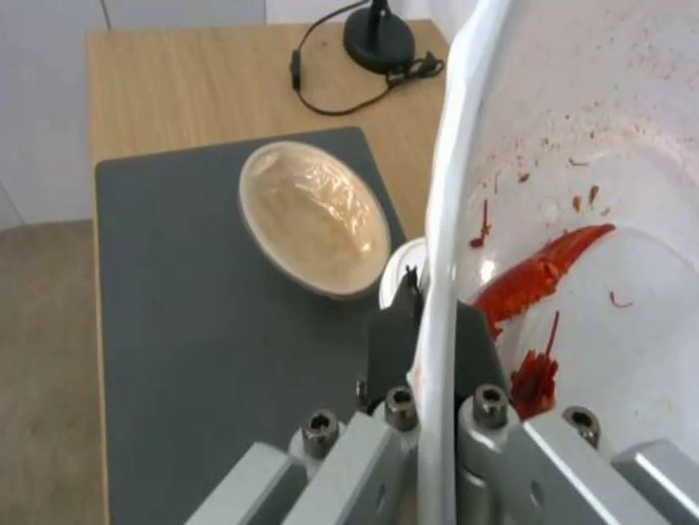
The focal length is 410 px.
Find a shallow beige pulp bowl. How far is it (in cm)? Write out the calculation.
Location: (314, 218)
Opposite edges: (274, 263), (353, 172)
Size in pixels = √((353 - 274)² + (263 - 172)²) = 121 px
Actual size ≈ 15.0 cm
Distance = focal length × actual size / size in pixels = 410 × 15.0 / 121 = 50.8 cm
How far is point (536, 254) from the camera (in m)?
0.165
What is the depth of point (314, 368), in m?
0.487
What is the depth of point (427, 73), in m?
0.810
